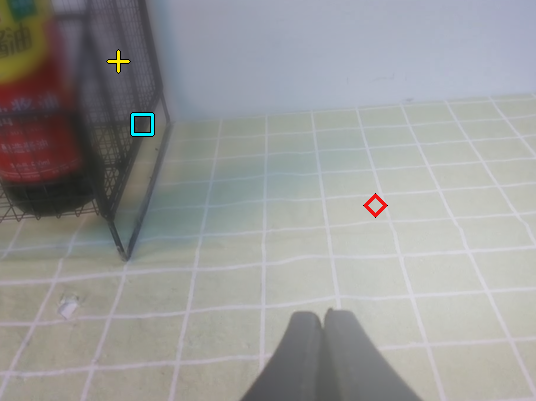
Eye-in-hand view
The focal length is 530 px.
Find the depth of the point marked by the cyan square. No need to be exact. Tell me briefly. About 19 inches.
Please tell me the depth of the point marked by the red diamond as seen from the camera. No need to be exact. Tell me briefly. Looks like 17 inches.
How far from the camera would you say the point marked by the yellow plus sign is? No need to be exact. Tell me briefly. Roughly 19 inches from the viewpoint.
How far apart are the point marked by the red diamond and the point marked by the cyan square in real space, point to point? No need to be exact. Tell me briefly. Around 9 inches, point to point.
